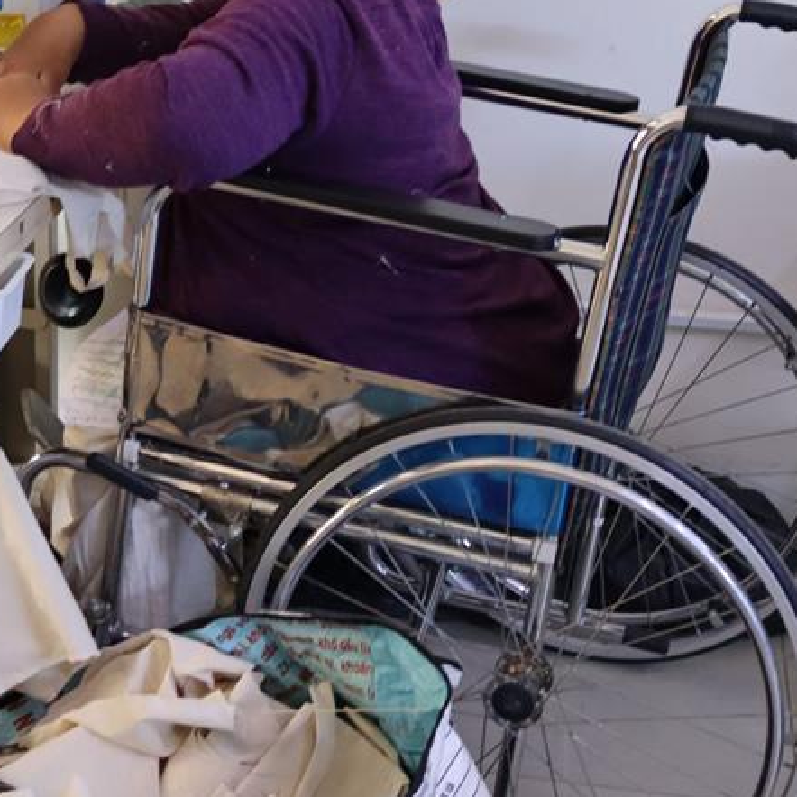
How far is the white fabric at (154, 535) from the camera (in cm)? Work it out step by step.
Endpoints: (84, 337), (189, 622)
Physical span: about 31.8 cm
Span in the image = sqrt((189 - 84)^2 + (622 - 337)^2) = 304 px
Focal length: about 1940 px
Depth = focal length * physical span / span in the image = 1940 * 31.8 / 304 = 202.9 cm
